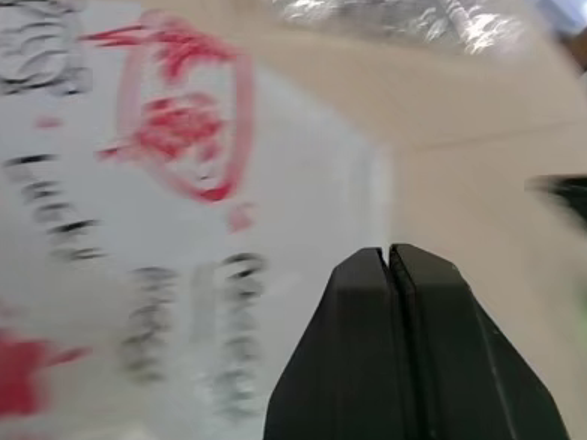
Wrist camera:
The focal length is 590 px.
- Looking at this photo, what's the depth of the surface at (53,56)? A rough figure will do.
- About 0.29 meters.
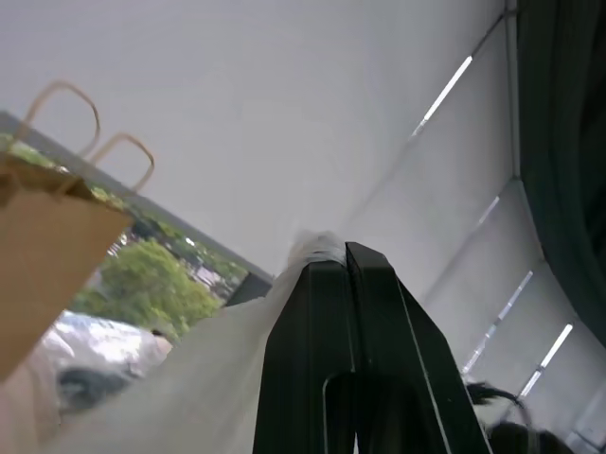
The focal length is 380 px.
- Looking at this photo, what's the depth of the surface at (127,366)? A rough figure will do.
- About 0.60 meters.
